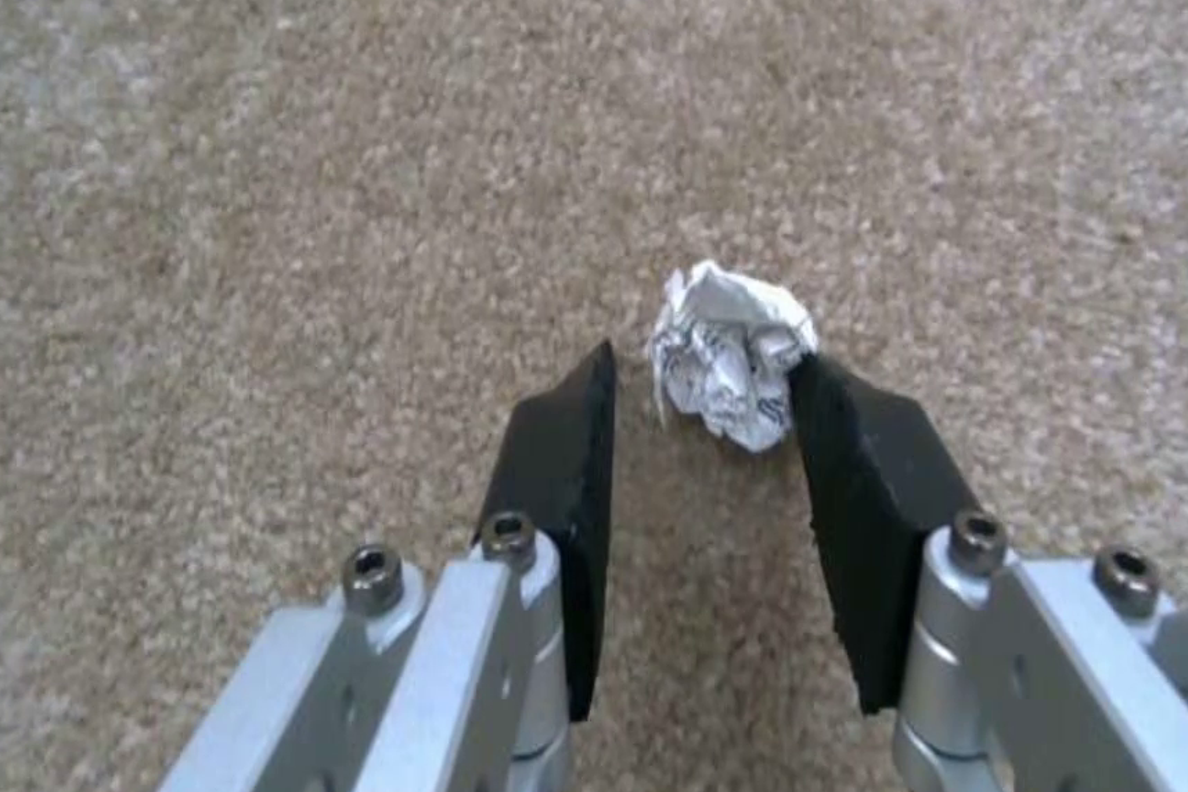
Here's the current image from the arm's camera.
How wide is the crumpled white paper ball where the fingers would close on it? Report lengths in centimeters. 2.8 cm
How far is the crumpled white paper ball from me, looking through this camera? Report lengths in centimeters. 13.1 cm
